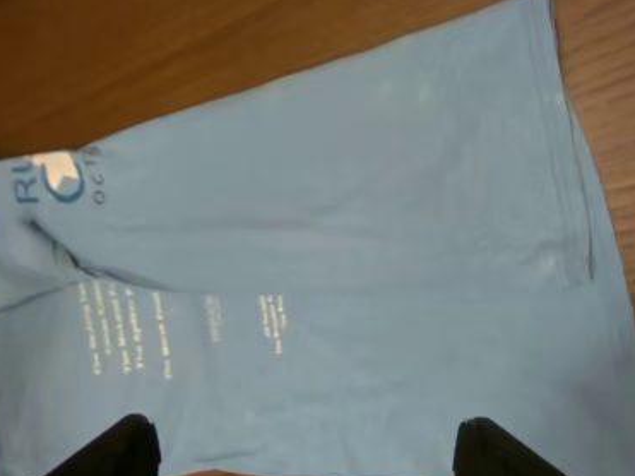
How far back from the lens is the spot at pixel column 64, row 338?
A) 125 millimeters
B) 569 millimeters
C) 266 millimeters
B)
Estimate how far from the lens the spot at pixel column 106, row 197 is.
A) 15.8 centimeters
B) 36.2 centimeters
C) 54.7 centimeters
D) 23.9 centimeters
C)
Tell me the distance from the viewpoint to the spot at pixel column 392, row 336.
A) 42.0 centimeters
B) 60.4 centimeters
A)
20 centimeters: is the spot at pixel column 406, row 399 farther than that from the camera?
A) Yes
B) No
A)
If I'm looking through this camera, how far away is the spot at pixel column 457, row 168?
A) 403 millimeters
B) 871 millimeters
A)
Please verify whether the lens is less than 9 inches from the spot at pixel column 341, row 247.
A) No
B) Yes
A)
